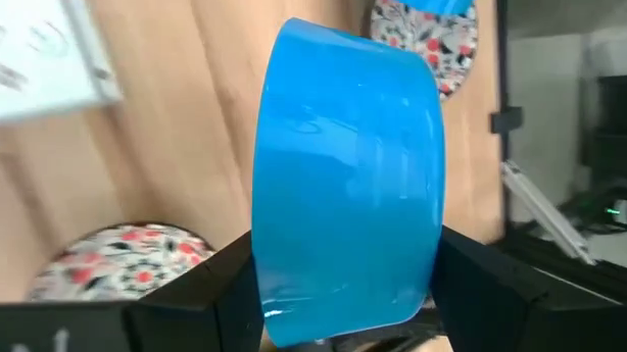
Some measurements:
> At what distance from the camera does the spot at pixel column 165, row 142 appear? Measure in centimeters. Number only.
26.0
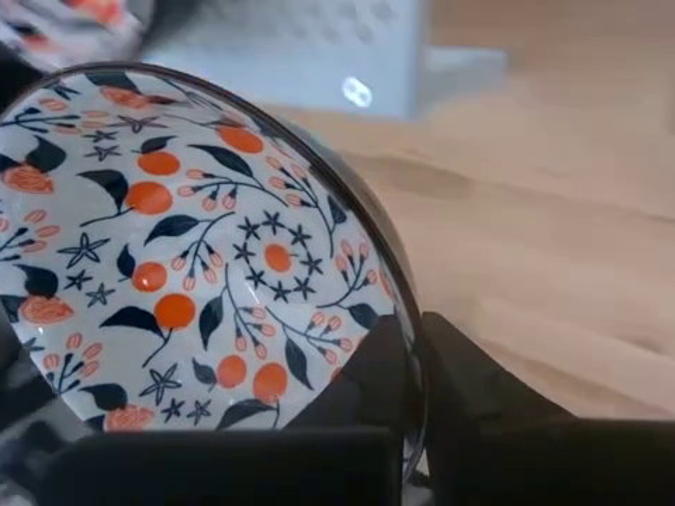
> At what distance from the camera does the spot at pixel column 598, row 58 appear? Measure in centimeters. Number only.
24.5
